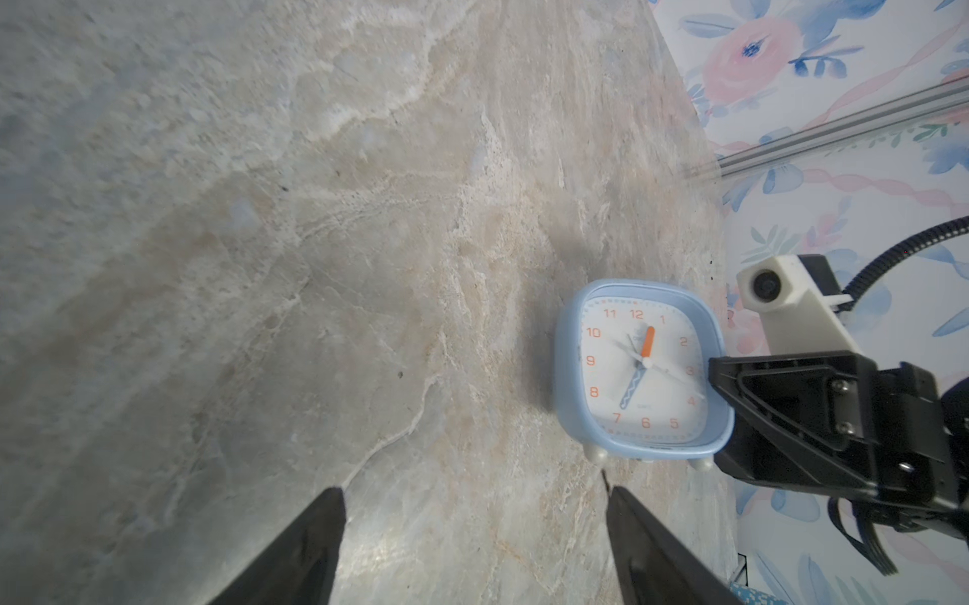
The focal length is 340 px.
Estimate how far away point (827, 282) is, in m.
0.221
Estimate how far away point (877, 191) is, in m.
0.600
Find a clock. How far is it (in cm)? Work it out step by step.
Position in the image: (641, 406)
Opposite edges: (639, 281), (645, 459)
Size in the image = √((645 - 639)² + (459 - 281)²) = 178 px
Actual size ≈ 9.7 cm
Distance from the camera = focal length · actual size / size in the image = 340 · 9.7 / 178 = 18.5 cm
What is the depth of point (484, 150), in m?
0.194
